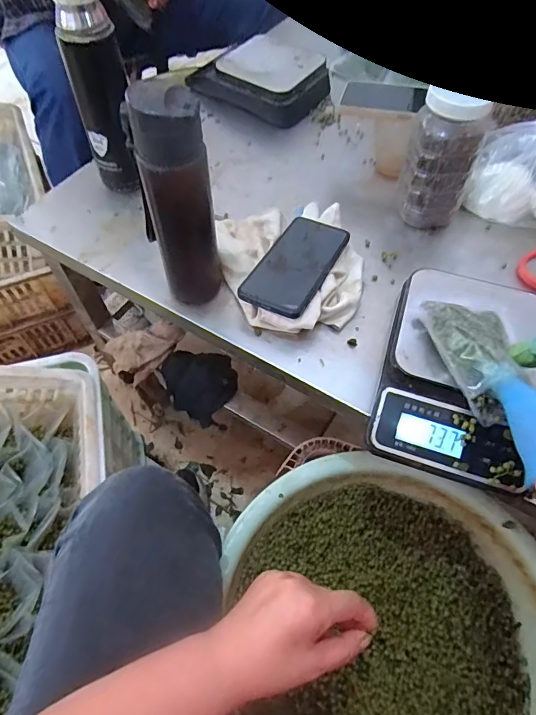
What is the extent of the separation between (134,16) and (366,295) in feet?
2.39

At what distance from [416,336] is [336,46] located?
2.346 feet

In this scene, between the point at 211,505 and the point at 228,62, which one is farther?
the point at 211,505

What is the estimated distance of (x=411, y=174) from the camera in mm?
564

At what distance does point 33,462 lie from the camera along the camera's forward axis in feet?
1.99

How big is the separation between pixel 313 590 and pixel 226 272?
14.18 inches

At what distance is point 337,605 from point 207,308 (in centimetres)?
34.2

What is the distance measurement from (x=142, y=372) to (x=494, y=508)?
0.55 metres

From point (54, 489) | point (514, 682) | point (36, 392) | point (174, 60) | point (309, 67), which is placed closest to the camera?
point (514, 682)

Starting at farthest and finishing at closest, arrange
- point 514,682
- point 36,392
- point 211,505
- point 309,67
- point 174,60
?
point 174,60
point 211,505
point 309,67
point 36,392
point 514,682

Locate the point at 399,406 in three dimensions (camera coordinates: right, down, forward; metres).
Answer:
(0.125, 0.046, 0.429)

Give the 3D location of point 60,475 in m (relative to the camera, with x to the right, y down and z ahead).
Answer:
(-0.278, 0.158, 0.602)

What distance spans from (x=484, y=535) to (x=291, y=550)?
23.0 cm

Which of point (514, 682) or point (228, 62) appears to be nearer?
point (514, 682)

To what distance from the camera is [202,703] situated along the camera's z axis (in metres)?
0.30

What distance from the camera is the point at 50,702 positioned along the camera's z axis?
1.014ft

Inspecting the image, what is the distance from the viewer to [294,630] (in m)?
0.32

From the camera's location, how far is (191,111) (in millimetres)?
379

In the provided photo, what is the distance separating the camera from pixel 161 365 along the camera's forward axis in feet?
2.51

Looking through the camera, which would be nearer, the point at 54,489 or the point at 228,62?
the point at 54,489

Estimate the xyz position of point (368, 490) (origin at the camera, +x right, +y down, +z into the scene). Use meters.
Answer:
(0.125, 0.165, 0.561)

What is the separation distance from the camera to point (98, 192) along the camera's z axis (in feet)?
2.13

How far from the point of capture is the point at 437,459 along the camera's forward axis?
418 millimetres
